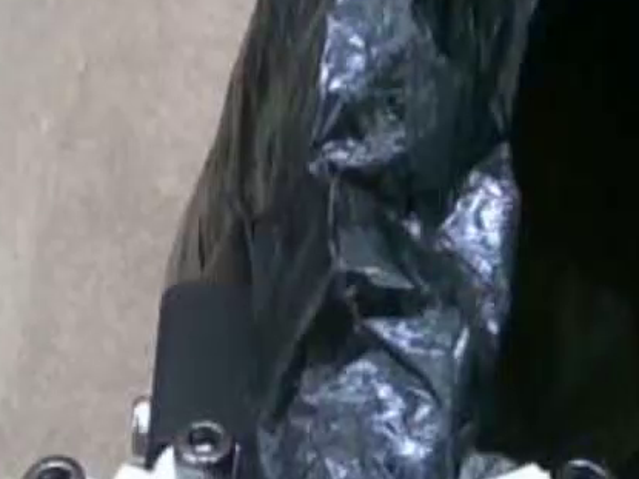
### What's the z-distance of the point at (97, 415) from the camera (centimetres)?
~44.5 centimeters

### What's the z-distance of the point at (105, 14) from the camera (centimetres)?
~54.7 centimeters

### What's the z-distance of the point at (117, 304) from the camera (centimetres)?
~46.7 centimeters

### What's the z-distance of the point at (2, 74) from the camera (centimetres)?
~52.6 centimeters

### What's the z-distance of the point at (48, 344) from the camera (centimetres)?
~45.9 centimeters

